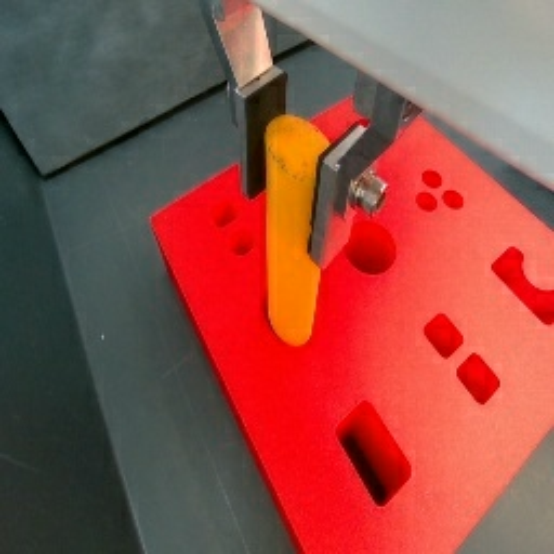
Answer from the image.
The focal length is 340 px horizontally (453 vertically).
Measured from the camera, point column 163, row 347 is 10.1 in away.
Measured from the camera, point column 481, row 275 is 8.5 in away.
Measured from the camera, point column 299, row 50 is 17.1 in away.
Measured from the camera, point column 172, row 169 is 13.5 in away.
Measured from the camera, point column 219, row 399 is 9.3 in away.
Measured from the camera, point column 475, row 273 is 8.6 in away.
